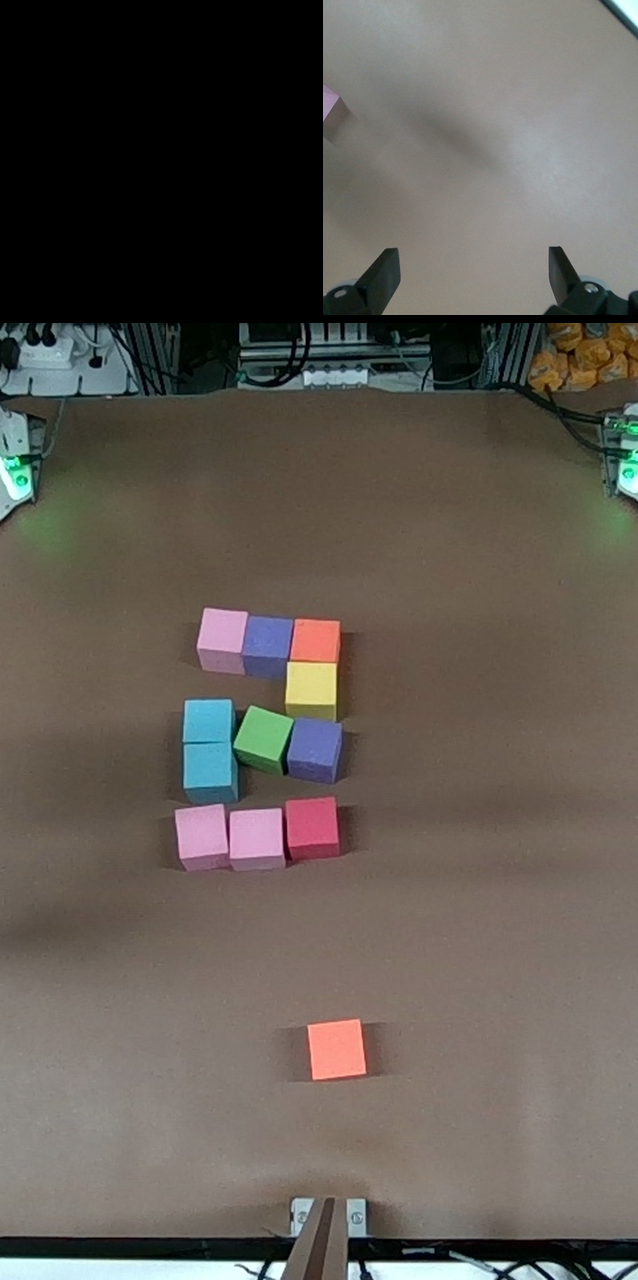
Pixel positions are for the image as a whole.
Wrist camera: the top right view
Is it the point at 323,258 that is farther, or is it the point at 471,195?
the point at 323,258

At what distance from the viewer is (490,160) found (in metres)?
0.431

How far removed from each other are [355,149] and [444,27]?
25.6 cm

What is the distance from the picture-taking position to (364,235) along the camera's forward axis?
0.461 meters

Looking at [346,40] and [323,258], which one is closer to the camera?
[346,40]

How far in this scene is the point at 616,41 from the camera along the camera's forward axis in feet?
1.305

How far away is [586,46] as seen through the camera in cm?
40.2

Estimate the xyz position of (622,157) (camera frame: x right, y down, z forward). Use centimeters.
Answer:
(23.8, 0.0, 41.3)

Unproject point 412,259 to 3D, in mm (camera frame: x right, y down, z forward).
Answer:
(-121, 183, 457)

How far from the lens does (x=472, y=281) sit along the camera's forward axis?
1.482 ft

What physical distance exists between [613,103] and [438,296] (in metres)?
0.455

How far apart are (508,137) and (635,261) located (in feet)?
1.014

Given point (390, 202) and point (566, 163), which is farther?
point (390, 202)

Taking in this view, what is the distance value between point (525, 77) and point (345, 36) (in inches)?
12.15

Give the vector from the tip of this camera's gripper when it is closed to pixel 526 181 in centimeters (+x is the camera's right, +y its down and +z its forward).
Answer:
(8.2, -1.9, 26.5)

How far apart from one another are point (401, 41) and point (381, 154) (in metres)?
0.194

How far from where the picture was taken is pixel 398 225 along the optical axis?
1.490 ft

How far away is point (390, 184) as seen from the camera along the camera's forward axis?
44.9cm

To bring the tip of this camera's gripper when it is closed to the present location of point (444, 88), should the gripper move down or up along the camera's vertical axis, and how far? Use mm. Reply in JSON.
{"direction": "up", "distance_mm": 176}

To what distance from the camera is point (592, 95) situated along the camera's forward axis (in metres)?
0.408

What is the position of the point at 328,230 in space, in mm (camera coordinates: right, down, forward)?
(-274, 132, 466)

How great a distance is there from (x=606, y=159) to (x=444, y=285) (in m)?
0.361

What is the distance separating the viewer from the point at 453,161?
0.436 m

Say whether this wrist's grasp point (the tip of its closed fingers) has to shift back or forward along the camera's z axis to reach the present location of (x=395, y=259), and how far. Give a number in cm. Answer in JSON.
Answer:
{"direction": "back", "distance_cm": 1.8}

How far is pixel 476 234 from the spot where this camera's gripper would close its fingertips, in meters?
0.290
